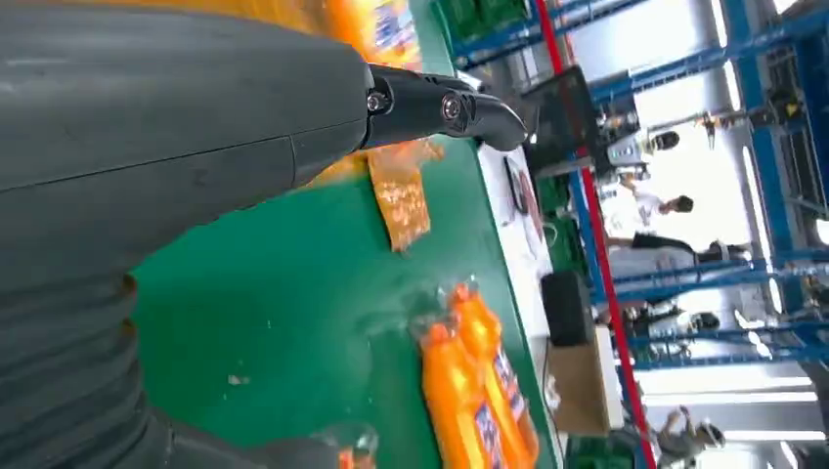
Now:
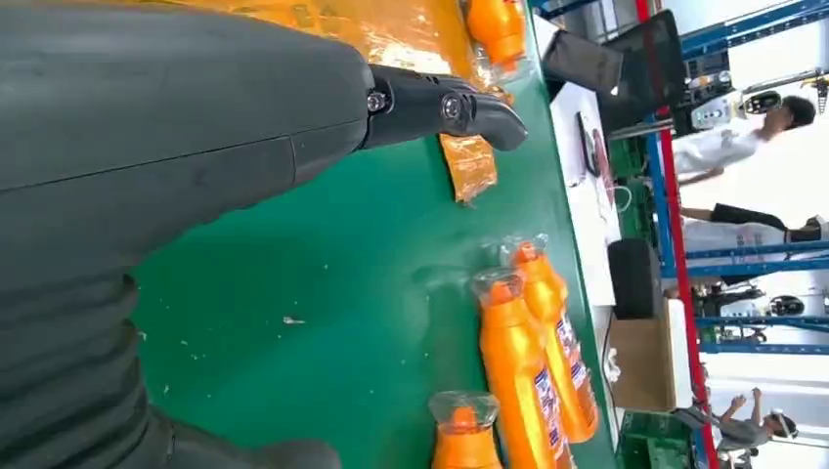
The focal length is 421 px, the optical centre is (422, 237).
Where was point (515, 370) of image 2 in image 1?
[457, 408]
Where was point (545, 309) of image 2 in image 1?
[481, 346]
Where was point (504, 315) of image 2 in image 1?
[444, 355]
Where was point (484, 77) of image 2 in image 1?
hidden
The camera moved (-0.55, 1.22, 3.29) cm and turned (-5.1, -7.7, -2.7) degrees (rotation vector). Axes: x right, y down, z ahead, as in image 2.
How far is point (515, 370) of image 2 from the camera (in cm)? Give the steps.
Same point in image 1: (457, 408)
Lens distortion: small
With the camera's turn undone = (457, 408) rotated by (5.1, 7.7, 2.7) degrees = (506, 371)
Shift in x = 506 - 515 = -9 px, too small to triangulate
Estimated depth ~ 45.7 cm
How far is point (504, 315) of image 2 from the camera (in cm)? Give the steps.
Same point in image 1: (444, 355)
Lens distortion: small
With the camera's turn undone = (444, 355) rotated by (5.1, 7.7, 2.7) degrees = (496, 319)
Shift in x = 496 - 504 = -8 px, too small to triangulate
Estimated depth ~ 46.4 cm
